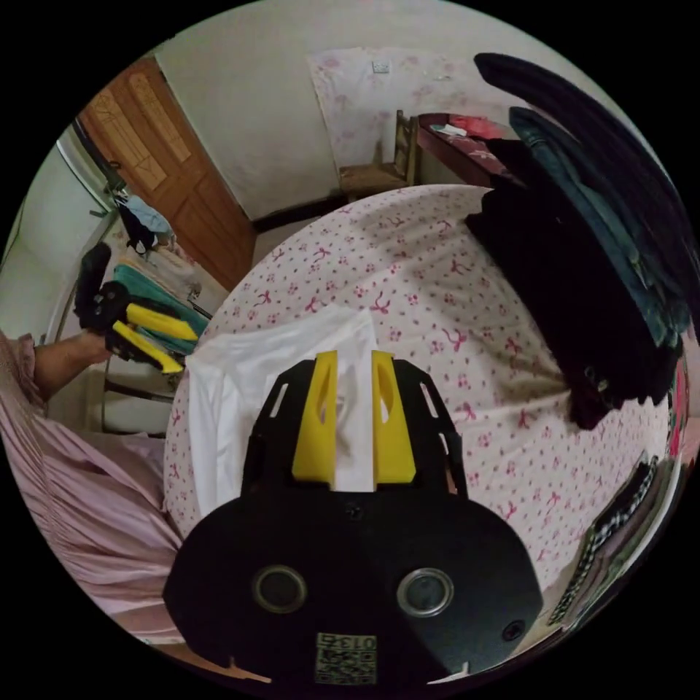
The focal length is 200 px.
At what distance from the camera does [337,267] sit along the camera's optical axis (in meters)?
0.32

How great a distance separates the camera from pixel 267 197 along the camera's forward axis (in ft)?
4.50

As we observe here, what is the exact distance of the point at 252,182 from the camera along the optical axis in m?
1.21

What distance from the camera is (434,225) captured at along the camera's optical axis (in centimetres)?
32.2

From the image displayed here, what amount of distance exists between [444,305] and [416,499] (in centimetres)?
27.5

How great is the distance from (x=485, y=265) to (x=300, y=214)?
1766 millimetres

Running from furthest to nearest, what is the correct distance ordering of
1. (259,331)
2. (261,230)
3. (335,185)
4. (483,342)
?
(261,230) > (335,185) > (259,331) > (483,342)

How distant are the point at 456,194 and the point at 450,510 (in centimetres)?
56.1

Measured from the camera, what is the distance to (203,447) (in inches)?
9.90

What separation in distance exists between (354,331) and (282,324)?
0.363 ft

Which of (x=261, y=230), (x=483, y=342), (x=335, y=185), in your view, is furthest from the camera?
(x=261, y=230)

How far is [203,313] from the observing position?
2.604 feet

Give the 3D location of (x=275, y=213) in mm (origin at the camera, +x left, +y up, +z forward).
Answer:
(666, 1259, 1516)

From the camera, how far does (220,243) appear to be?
3.713 ft

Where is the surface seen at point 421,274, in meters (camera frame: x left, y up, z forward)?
(-0.110, 0.122, 0.291)

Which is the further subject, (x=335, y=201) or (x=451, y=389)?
(x=335, y=201)

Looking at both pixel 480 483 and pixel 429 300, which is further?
pixel 429 300

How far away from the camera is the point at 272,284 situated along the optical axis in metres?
0.33

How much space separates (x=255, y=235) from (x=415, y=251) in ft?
6.20

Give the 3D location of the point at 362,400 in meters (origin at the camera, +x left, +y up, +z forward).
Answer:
(-0.015, -0.057, 0.247)

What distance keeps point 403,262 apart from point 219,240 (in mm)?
1438

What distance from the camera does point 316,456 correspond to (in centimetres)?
6.4

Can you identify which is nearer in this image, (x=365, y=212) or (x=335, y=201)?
(x=365, y=212)
